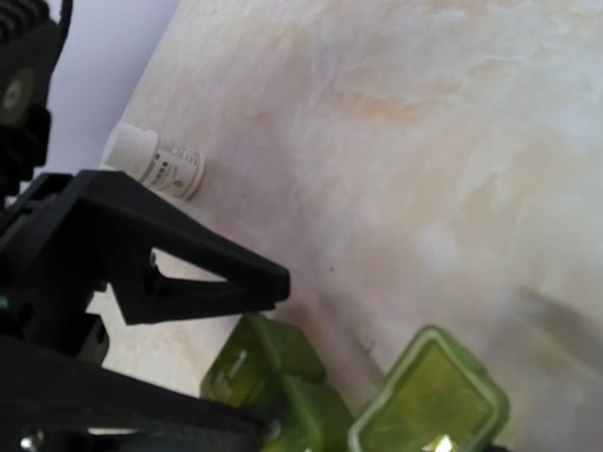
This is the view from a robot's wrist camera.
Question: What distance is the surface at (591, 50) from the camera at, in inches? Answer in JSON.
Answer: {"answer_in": 4.6}

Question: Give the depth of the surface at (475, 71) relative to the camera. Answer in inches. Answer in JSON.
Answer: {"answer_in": 5.9}

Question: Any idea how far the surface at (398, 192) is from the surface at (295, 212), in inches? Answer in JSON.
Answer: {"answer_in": 2.2}

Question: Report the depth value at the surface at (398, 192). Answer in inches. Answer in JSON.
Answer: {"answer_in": 6.3}

